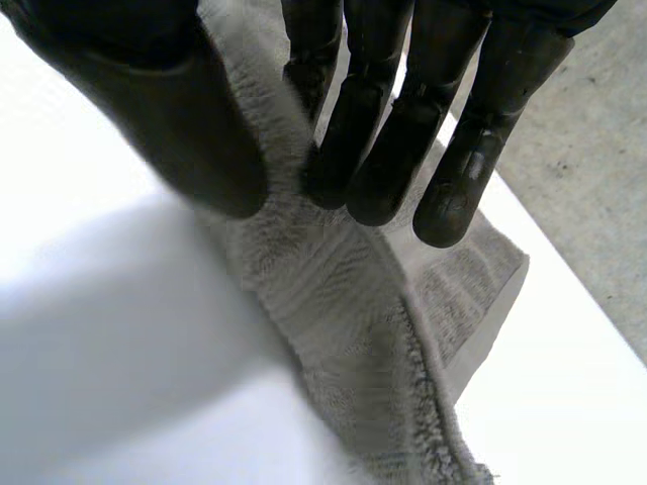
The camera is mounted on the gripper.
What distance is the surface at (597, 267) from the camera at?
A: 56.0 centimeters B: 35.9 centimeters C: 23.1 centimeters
A
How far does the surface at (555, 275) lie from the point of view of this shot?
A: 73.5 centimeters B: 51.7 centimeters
B
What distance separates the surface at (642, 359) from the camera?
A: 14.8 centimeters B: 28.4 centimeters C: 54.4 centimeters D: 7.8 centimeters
C
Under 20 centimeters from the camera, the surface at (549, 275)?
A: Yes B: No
B
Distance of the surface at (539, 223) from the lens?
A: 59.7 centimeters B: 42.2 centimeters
A
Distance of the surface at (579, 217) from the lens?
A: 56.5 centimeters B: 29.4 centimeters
A
